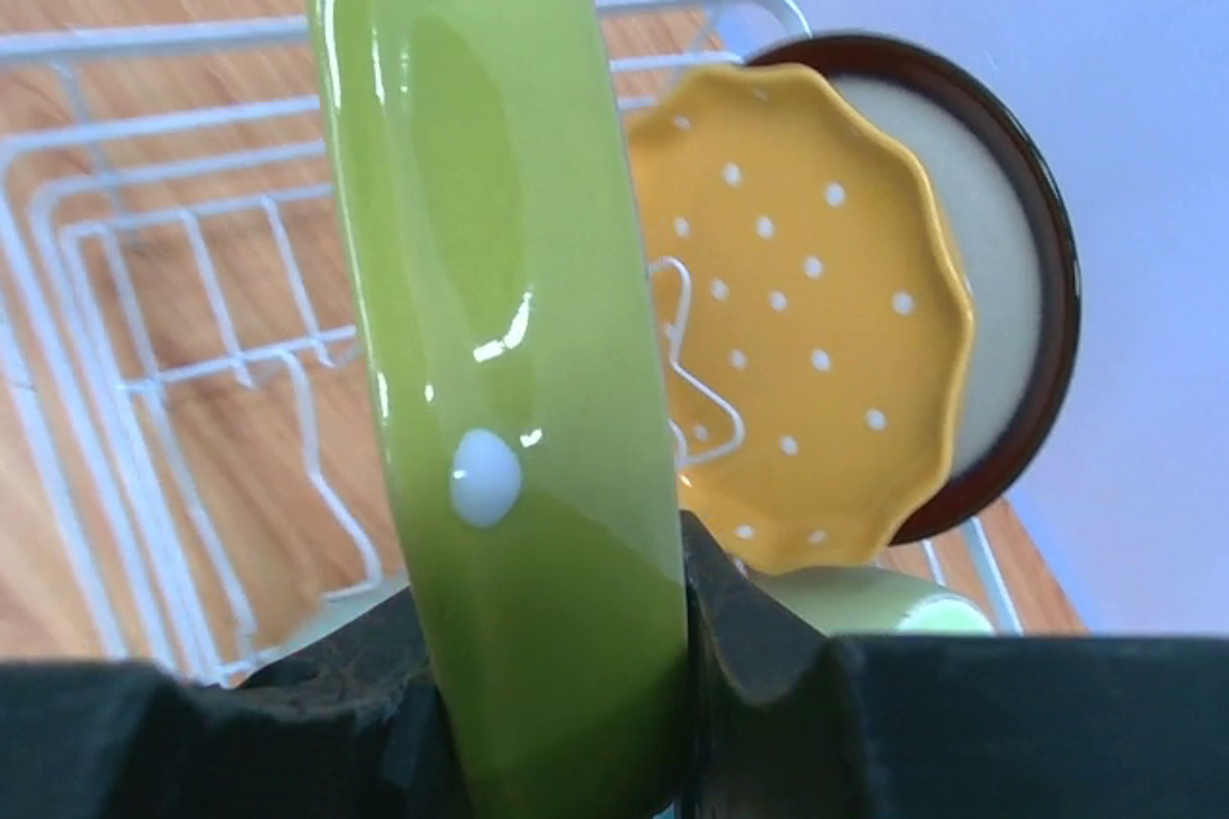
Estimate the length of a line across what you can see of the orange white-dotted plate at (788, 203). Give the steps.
Real size ~ 17.8 cm
Edge pixels: (776, 65), (849, 563)
Size in the image = sqrt((849 - 776)**2 + (563 - 65)**2) = 503 px
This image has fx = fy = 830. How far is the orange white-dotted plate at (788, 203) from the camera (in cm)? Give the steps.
Distance = focal length * real size / size in the image = 830 * 17.8 / 503 = 29.4 cm
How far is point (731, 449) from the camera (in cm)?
35.0
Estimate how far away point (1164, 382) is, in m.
0.406
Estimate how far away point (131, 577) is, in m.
0.307
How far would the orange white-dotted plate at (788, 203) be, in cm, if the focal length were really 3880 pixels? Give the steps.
Distance = focal length * real size / size in the image = 3880 * 17.8 / 503 = 137.3 cm
